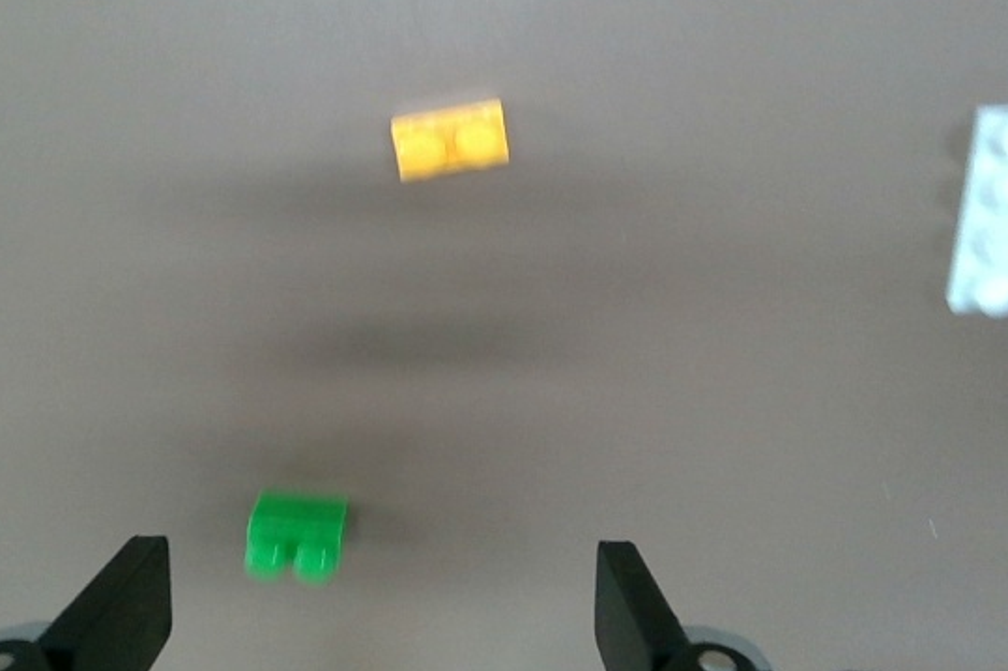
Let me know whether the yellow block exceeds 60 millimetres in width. No.
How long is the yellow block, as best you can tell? ~64 millimetres.
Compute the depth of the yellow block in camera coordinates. ~422 millimetres.
